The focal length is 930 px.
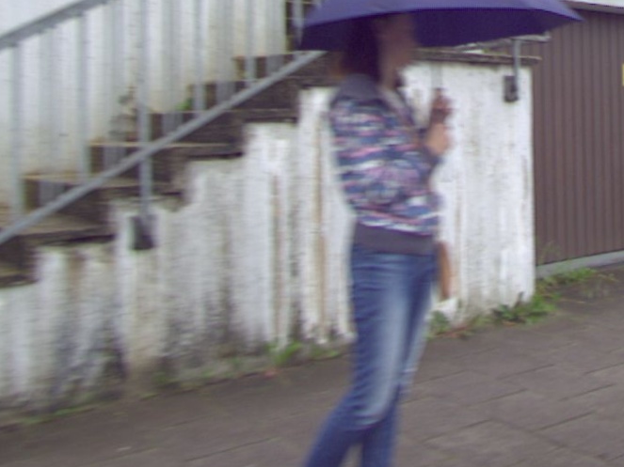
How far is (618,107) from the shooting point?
26.8 feet

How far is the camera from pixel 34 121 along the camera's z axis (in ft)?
17.9

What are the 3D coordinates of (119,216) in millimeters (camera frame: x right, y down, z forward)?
(-858, -90, 4470)

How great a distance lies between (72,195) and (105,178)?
0.50 metres

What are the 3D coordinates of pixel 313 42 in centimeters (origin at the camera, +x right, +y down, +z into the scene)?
(1, -60, 306)

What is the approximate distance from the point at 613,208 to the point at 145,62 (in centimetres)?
517

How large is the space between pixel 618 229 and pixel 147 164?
5.18 m

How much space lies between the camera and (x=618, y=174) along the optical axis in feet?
26.9

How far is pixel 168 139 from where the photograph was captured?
4596mm

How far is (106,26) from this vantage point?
5631 millimetres

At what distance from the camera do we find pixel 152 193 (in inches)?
179

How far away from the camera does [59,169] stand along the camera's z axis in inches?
218

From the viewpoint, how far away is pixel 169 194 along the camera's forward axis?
4.58 meters

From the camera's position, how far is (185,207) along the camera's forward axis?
4.63m

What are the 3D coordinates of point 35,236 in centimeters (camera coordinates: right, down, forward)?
(-116, -1, 427)
